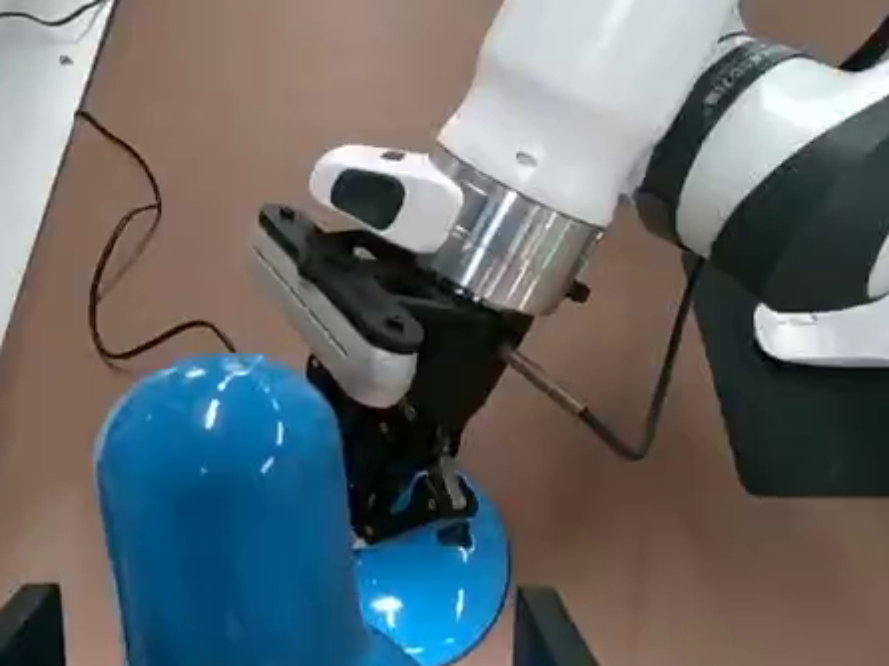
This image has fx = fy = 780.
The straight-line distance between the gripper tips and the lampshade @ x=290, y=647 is 28 mm.
